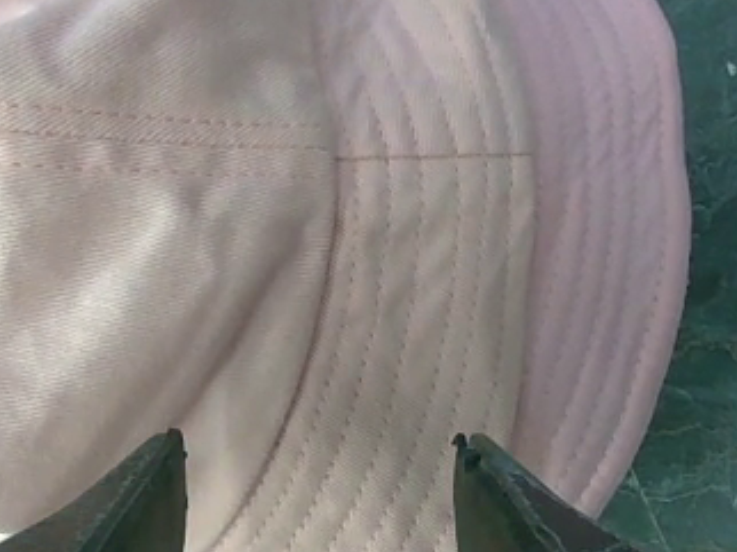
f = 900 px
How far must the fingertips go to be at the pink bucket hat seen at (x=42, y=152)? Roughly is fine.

About 3 inches

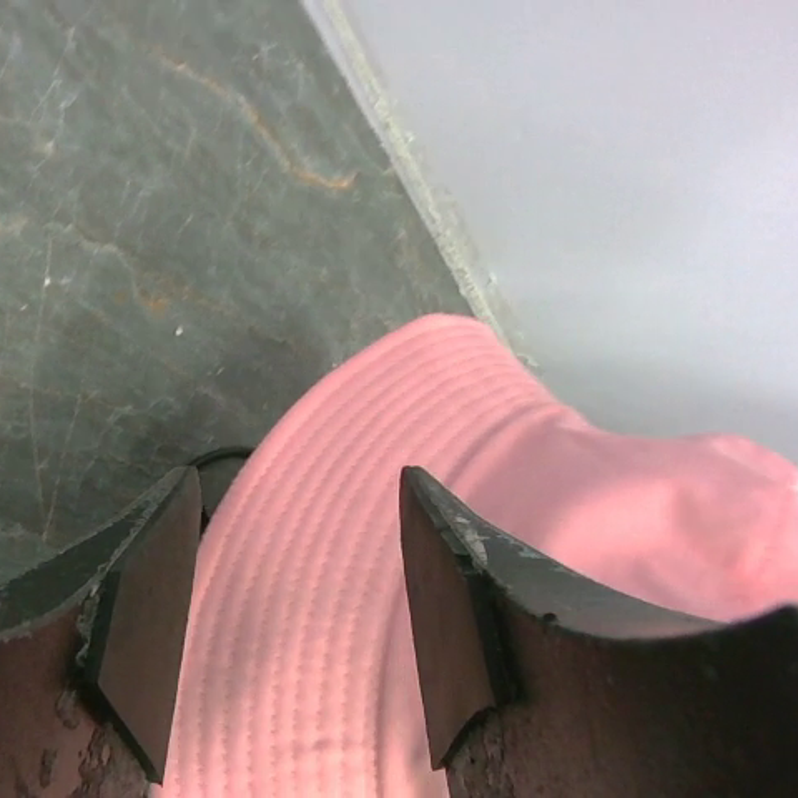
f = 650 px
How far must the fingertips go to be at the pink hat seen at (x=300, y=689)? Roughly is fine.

About 3 inches

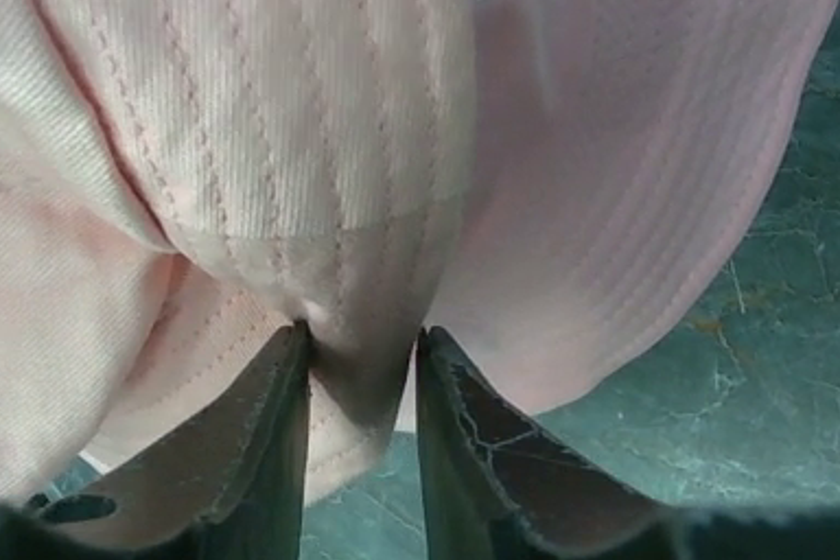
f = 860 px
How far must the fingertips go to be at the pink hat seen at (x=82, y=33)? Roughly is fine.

About 3 inches

